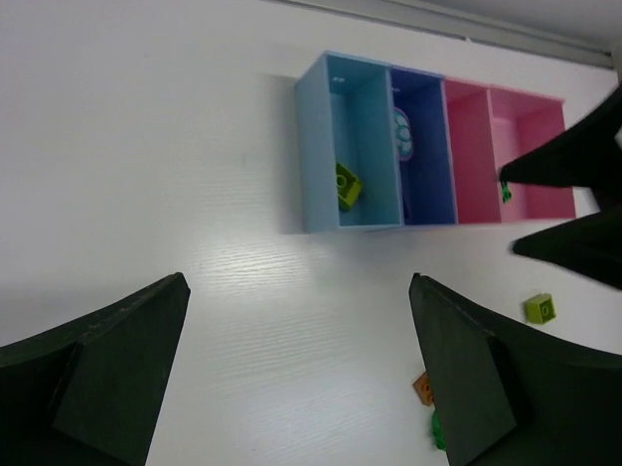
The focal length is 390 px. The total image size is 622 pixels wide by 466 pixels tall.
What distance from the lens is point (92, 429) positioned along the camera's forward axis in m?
0.09

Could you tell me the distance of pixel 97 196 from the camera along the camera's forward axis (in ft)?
1.09

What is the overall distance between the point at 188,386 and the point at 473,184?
0.40 metres

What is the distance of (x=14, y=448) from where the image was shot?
66 millimetres

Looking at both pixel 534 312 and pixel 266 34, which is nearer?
pixel 266 34

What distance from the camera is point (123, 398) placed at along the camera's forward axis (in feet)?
0.33

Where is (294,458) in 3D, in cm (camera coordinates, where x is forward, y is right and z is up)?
(38.7, -1.6, -22.7)

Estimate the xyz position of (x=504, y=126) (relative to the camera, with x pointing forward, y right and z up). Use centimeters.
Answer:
(57.1, 28.7, 15.8)

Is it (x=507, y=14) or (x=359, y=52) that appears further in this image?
(x=507, y=14)

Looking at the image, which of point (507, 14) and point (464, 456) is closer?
point (464, 456)

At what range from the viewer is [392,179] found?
0.39m

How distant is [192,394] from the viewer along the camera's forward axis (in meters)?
0.35

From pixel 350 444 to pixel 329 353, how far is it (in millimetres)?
102

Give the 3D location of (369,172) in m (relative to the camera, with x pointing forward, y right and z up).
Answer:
(0.427, 0.064, 0.066)

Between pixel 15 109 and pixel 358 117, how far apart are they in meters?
0.32

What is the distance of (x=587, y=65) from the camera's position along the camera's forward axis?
2.299 ft

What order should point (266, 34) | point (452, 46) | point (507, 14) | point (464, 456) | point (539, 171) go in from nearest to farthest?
point (464, 456), point (539, 171), point (266, 34), point (452, 46), point (507, 14)

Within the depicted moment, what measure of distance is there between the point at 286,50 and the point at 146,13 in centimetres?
14.2

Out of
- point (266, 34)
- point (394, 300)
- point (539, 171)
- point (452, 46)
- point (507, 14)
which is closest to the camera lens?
point (539, 171)

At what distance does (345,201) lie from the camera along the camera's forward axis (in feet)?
1.35

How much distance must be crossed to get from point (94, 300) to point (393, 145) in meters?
0.31

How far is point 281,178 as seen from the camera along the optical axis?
410mm

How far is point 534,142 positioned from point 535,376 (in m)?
0.60
